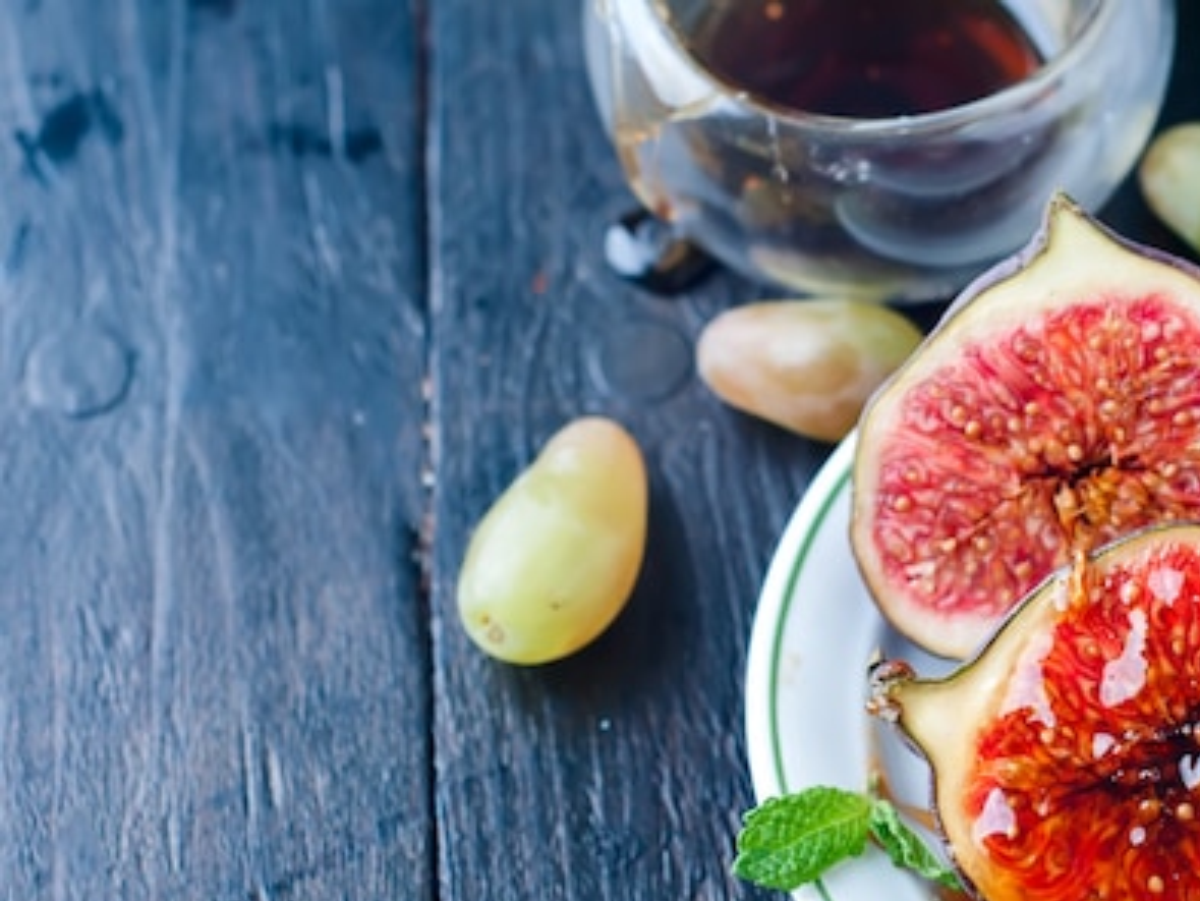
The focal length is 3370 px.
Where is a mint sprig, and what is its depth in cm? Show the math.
Location: (825, 838)
Opposite edges: (737, 838), (923, 841)
Apparent span = √((923 − 737)² + (841 − 838)²) = 186 px
Physical span ≈ 2.1 cm
Distance = focal length × physical span / apparent span = 3370 × 2.1 / 186 = 38.0 cm
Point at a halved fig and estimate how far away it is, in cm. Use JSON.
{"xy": [1158, 752], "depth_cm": 37.3}
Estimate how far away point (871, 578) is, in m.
0.394
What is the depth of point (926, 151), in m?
0.408
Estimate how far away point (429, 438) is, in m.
0.437
